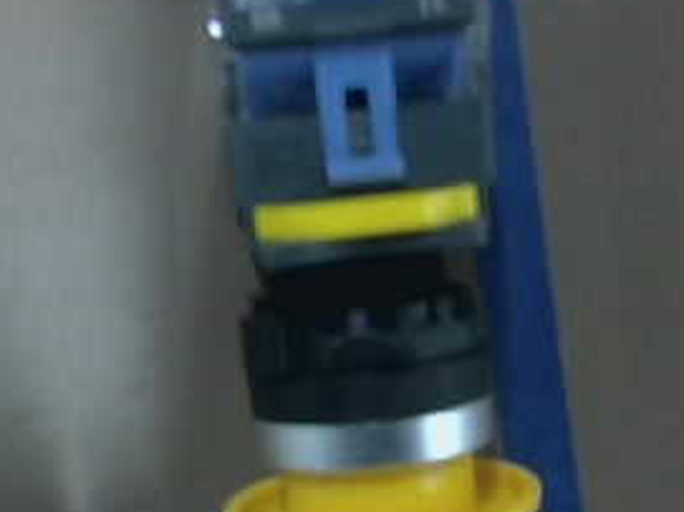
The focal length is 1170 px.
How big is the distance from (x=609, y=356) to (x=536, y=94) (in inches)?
1.51

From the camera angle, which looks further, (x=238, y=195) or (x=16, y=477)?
(x=16, y=477)

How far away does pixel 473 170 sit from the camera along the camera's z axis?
0.131 m

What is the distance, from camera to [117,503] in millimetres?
161

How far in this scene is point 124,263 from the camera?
0.159 m

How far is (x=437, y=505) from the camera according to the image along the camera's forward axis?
13.9 centimetres

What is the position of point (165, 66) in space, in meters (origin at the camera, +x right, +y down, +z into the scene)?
(-0.024, -0.025, 0.158)

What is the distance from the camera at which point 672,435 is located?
16.9cm

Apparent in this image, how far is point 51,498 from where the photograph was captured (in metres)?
0.160

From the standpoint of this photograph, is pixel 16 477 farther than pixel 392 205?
Yes

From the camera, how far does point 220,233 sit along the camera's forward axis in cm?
16.0

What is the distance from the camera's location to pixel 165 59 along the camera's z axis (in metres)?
0.158

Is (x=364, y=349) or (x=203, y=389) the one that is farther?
(x=203, y=389)

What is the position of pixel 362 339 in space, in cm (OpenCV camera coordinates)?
(0.2, 1.0, 13.4)

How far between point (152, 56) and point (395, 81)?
42mm

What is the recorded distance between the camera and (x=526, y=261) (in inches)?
6.52

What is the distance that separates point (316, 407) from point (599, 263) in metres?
0.053

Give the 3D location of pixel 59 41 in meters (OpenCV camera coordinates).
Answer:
(-0.038, -0.028, 0.156)

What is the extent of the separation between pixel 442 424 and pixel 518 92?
0.052 m

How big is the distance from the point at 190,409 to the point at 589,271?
0.194 ft
